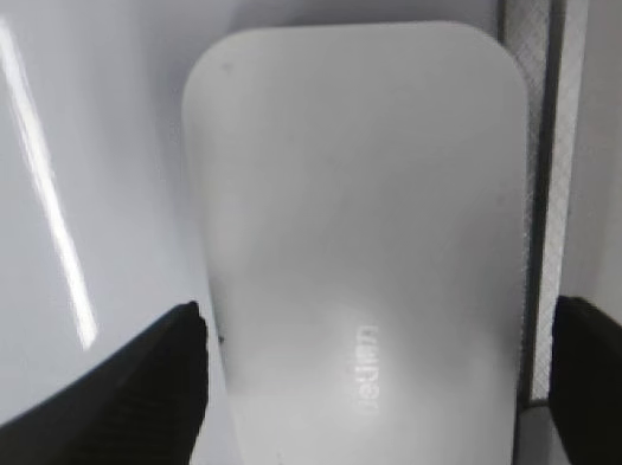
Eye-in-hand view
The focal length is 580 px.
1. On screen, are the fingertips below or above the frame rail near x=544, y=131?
In the photo, the fingertips are below the frame rail near x=544, y=131.
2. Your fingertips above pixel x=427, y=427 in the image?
Yes.
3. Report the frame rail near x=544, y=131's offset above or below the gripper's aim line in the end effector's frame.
Shift 36 mm up.
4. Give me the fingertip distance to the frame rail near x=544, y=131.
It measures 59 mm.
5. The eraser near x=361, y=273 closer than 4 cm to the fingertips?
Yes.
